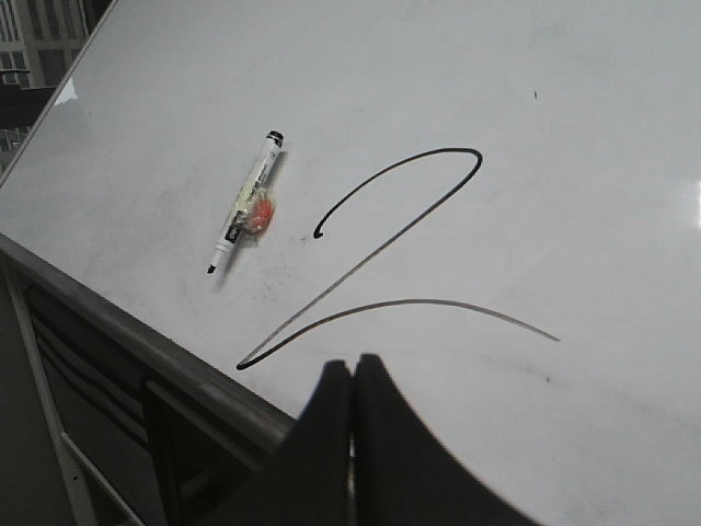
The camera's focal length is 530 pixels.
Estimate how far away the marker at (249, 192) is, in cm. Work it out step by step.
Real size ≈ 13.7 cm
Endpoints: (210, 273), (279, 133)
Size in pixels = √((279 - 210)² + (273 - 133)²) = 156 px
Depth = focal length × real size / size in pixels = 530 × 13.7 / 156 = 46.5 cm
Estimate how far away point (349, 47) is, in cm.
50.2
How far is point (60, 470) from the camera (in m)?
1.074
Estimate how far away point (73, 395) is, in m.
0.834
